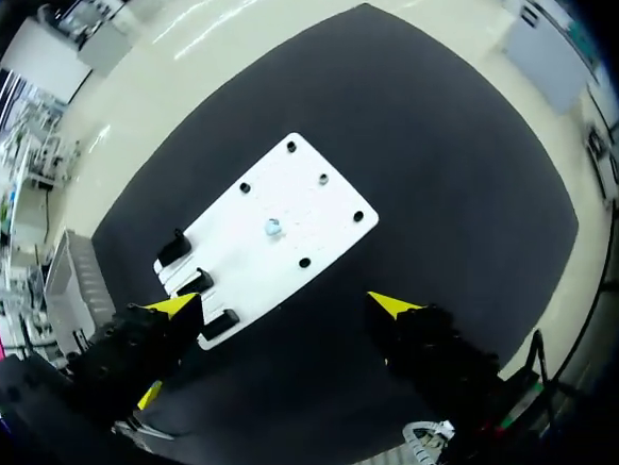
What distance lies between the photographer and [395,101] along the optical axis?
26.8 cm

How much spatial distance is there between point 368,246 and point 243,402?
0.29 m

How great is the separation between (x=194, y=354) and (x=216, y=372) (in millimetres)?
44

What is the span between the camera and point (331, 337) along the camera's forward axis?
0.25m

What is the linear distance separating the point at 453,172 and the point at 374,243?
0.479 feet

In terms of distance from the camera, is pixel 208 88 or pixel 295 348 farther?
pixel 208 88

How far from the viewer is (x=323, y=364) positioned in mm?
245

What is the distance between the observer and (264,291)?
0.861ft

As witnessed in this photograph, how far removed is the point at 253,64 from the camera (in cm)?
31.6

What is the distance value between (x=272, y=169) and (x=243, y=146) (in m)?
0.06

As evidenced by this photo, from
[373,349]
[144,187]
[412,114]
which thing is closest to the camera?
[373,349]

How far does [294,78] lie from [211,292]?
1.131ft

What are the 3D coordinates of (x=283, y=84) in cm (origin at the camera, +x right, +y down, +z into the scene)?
(-3.7, -23.3, 29.8)

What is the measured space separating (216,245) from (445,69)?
470mm

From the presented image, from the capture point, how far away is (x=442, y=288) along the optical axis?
0.770ft

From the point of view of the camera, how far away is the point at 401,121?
26.4cm

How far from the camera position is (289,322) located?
0.26 metres

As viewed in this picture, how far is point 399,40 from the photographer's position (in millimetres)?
279

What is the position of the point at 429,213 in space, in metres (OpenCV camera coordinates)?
(0.147, -0.021, 0.248)

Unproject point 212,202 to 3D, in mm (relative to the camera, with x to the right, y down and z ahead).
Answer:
(-135, -41, 290)

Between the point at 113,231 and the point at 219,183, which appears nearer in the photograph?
the point at 219,183

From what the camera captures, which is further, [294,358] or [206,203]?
[206,203]

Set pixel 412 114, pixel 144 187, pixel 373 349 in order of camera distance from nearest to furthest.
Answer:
pixel 373 349, pixel 412 114, pixel 144 187
